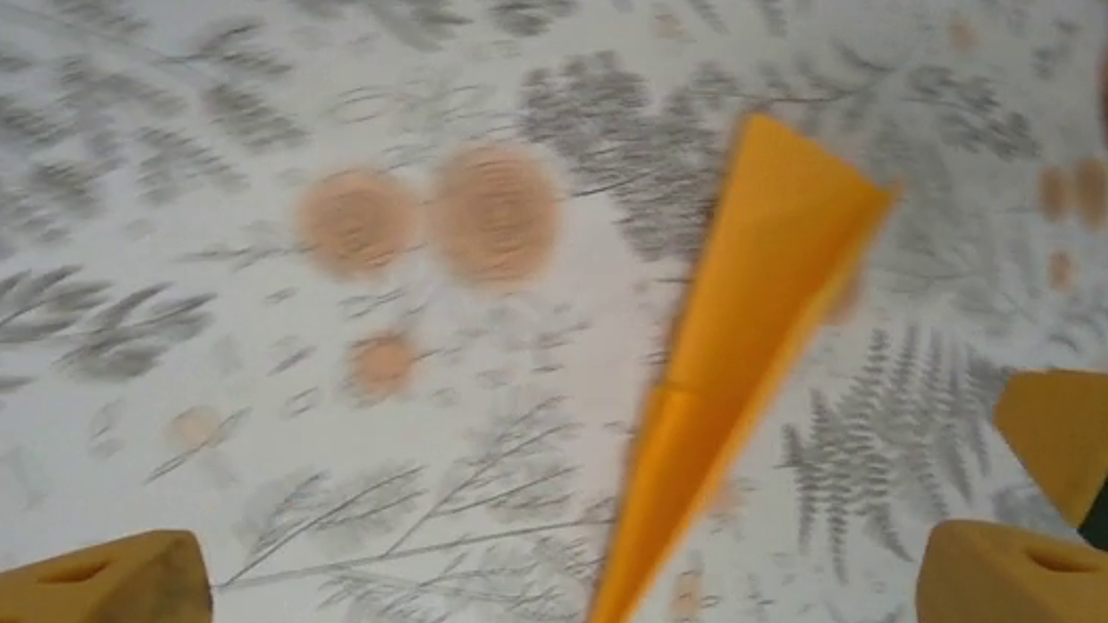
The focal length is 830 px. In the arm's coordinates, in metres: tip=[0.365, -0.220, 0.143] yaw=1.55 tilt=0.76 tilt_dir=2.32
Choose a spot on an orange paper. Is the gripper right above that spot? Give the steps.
Orange paper: pixel (799, 215)
Going straight down, the gripper lands at: (261, 434)
Offset right in the picture ≈ 0.188 m
Offset up in the picture ≈ 0.062 m
Picture right, in the arm's axes = (cos(yaw), sin(yaw)) = (cos(1.55), sin(1.55)) = (0.021, 1.000)
Picture up, in the arm's axes = (-sin(yaw), cos(yaw)) = (-1.000, 0.021)
Move = offset right * picture right + offset up * picture up = 0.188 * (0.021, 1.000) + 0.062 * (-1.000, 0.021) = (-0.058, 0.189) m
Goal = tip + move = (0.365, -0.220) + (-0.058, 0.189) = (0.307, -0.031) m
Length of the move = sqrt((-0.058)^2 + 0.189^2) = 0.198 m
Lined up (within 0.02 m)? 0.198 >= 0.02, so no
